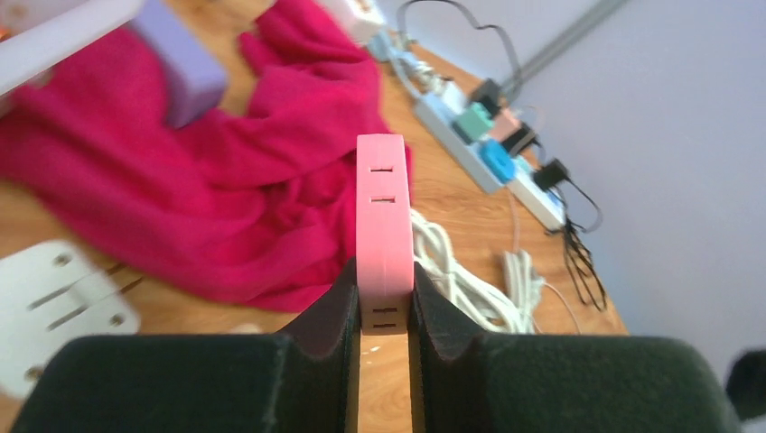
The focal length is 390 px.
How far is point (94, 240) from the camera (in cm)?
20.8
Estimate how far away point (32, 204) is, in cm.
20.7
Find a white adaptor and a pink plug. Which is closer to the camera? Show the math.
White adaptor: at (54, 298), depth ≈ 18.4 cm
Pink plug: at (384, 221), depth ≈ 11.2 cm
Comparison: 11.2 < 18.4
Closer: pink plug
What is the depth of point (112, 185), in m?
0.204
